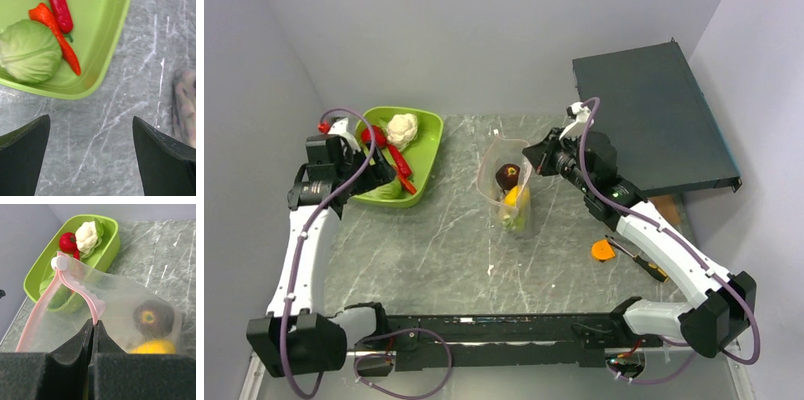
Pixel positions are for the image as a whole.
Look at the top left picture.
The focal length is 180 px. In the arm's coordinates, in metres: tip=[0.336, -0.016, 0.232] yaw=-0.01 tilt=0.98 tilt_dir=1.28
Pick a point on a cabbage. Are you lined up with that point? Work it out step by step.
Cabbage: at (28, 50)
Where the gripper would land if lowered straight down: (53, 111)
Offset right in the image ≈ -0.051 m
Offset up in the image ≈ 0.090 m
Image right, in the arm's axes = (cos(yaw), sin(yaw)) = (cos(-0.01), sin(-0.01)) = (1.000, -0.010)
Image up, in the arm's axes = (-sin(yaw), cos(yaw)) = (0.010, 1.000)
Move = offset right × image right + offset up × image up = -0.051 × (1.000, -0.010) + 0.090 × (0.010, 1.000) = (-0.050, 0.091) m
Goal = tip + move = (0.336, -0.016) + (-0.050, 0.091) = (0.286, 0.075) m
Length of the move = √((-0.050)² + 0.091²) = 0.104 m
Lined up (within 0.02 m)? 0.104 ≥ 0.02, so no
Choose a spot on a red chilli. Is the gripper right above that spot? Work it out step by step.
Red chilli: at (61, 14)
Where the gripper would land if lowered straight down: (53, 111)
Offset right in the image ≈ 0.004 m
Offset up in the image ≈ 0.178 m
Image right, in the arm's axes = (cos(yaw), sin(yaw)) = (cos(-0.01), sin(-0.01)) = (1.000, -0.010)
Image up, in the arm's axes = (-sin(yaw), cos(yaw)) = (0.010, 1.000)
Move = offset right × image right + offset up × image up = 0.004 × (1.000, -0.010) + 0.178 × (0.010, 1.000) = (0.006, 0.178) m
Goal = tip + move = (0.336, -0.016) + (0.006, 0.178) = (0.342, 0.162) m
Length of the move = √(0.006² + 0.178²) = 0.178 m
Lined up (within 0.02 m)? 0.178 ≥ 0.02, so no
